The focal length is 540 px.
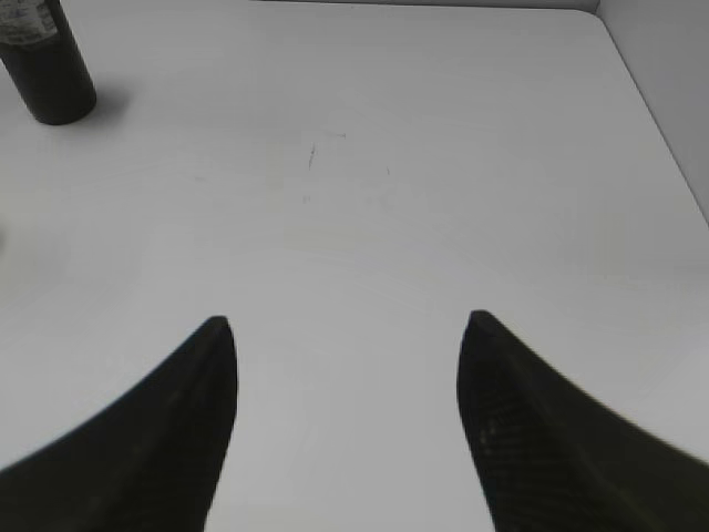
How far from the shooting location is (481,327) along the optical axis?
4.41 inches

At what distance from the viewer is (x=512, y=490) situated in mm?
93

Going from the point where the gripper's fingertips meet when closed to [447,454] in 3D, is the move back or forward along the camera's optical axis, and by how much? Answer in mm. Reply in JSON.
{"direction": "forward", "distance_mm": 194}

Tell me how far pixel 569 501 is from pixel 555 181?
41.2 centimetres

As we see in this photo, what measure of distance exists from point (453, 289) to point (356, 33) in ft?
1.08

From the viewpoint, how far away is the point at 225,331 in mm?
107

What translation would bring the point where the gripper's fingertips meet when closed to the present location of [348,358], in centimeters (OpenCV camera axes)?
(-0.4, 4.7, 23.0)

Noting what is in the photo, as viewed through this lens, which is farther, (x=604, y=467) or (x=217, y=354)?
(x=217, y=354)

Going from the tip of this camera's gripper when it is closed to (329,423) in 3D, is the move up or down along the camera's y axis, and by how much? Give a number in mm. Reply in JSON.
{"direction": "down", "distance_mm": 81}

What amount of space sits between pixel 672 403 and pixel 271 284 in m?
0.27

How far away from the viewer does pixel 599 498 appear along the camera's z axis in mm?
64

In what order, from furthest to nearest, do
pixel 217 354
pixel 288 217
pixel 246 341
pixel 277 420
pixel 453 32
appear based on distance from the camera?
pixel 453 32
pixel 288 217
pixel 246 341
pixel 277 420
pixel 217 354

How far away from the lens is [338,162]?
0.46m

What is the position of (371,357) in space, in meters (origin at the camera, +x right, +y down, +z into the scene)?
(0.010, 0.072, 0.351)

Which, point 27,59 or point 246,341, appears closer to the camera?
point 246,341

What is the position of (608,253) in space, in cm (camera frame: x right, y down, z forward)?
(18.7, 0.6, 40.6)

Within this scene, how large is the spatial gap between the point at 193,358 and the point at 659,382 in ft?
1.11

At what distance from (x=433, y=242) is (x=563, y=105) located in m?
0.21

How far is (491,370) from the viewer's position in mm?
102

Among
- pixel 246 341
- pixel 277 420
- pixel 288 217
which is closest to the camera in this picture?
pixel 277 420

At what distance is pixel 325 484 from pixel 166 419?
25.2 cm

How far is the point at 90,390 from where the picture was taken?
1.100ft

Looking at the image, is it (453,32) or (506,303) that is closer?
(506,303)

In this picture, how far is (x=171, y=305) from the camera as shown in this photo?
37.2 cm

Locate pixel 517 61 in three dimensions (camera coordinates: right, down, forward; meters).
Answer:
(0.164, -0.187, 0.555)

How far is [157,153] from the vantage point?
46.2cm

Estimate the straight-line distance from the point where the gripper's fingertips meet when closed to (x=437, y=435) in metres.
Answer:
0.22
